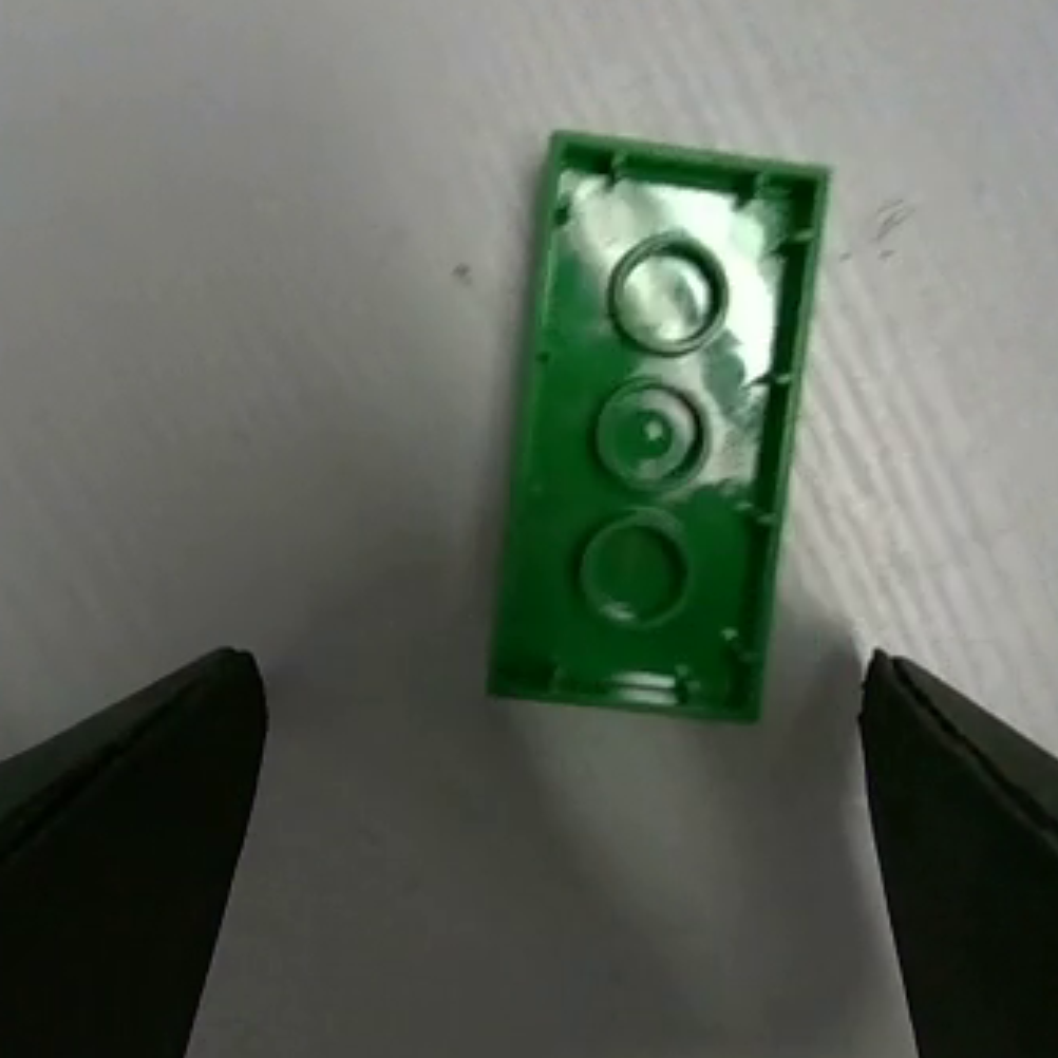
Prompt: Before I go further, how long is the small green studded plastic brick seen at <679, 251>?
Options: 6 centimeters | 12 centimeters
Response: 6 centimeters

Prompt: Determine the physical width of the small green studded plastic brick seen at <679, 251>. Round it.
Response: 3 centimeters

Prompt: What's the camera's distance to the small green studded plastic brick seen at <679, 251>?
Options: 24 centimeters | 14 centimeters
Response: 14 centimeters

